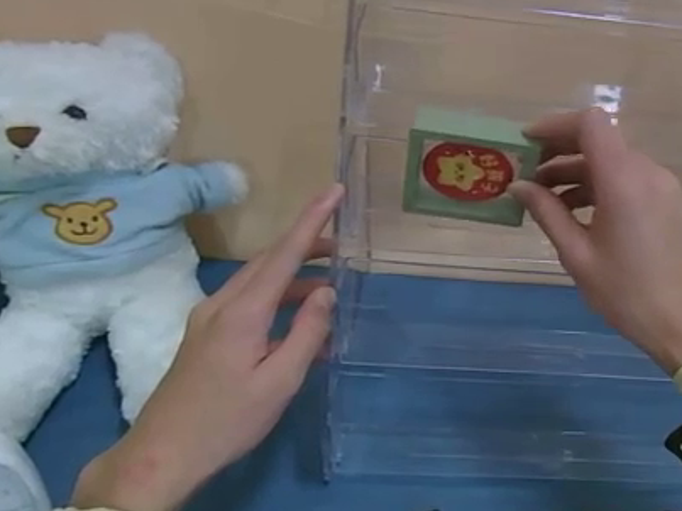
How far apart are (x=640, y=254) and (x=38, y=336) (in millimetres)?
387

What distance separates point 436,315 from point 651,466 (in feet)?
0.654

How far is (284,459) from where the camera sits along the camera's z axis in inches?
21.13

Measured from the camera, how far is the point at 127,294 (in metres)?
0.581

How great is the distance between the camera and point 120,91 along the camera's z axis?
54.1 centimetres

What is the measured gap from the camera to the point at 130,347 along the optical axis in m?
0.560

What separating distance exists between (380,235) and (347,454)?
190mm

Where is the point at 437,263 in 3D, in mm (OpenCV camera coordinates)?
(76, 7, 632)

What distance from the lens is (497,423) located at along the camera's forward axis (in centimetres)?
55.1

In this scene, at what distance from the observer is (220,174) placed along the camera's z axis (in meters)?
0.590

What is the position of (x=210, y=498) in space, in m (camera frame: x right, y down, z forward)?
(-0.075, 0.164, 0.524)

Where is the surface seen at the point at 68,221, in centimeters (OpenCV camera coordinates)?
(-16.3, -2.4, 55.4)

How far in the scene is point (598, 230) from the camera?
37.4 centimetres

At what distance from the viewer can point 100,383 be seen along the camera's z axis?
58.5 cm

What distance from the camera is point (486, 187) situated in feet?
1.450
